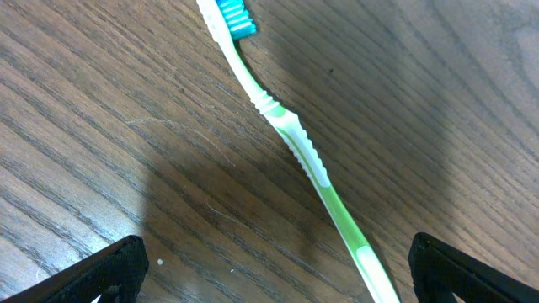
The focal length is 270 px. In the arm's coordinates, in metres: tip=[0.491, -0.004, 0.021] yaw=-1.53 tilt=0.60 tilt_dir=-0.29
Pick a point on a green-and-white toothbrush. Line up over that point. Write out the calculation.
Green-and-white toothbrush: at (229, 21)
Going straight down, the gripper lands at: (254, 232)
Gap right in the picture ≈ -0.014 m
Gap up in the picture ≈ 0.096 m
Picture right, in the arm's axes = (cos(yaw), sin(yaw)) = (cos(-1.53), sin(-1.53)) = (0.041, -0.999)
Picture up, in the arm's axes = (-sin(yaw), cos(yaw)) = (0.999, 0.041)
Move = gap right × picture right + gap up × picture up = -0.014 × (0.041, -0.999) + 0.096 × (0.999, 0.041) = (0.095, 0.018) m
Target = tip + move = (0.491, -0.004) + (0.095, 0.018) = (0.586, 0.014) m
Length of the move = √(0.095² + 0.018²) = 0.097 m
Already lined up (within 0.02 m)? 0.097 ≥ 0.02, so no
